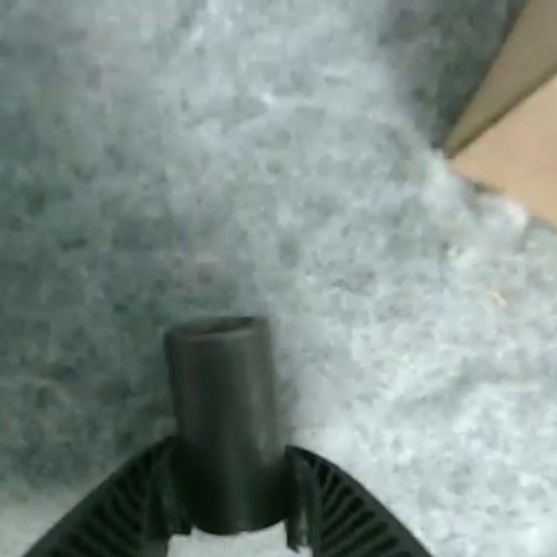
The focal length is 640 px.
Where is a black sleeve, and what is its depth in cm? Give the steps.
Position in the image: (224, 412)
Edges: (212, 316), (240, 532)
Size in the image = sqrt((240 - 212)^2 + (532 - 316)^2) = 218 px
True size: about 3.7 cm
Distance from the camera = focal length * true size / size in the image = 640 * 3.7 / 218 = 10.9 cm
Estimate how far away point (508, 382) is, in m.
0.129
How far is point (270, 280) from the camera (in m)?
0.125
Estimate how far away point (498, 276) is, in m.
0.128
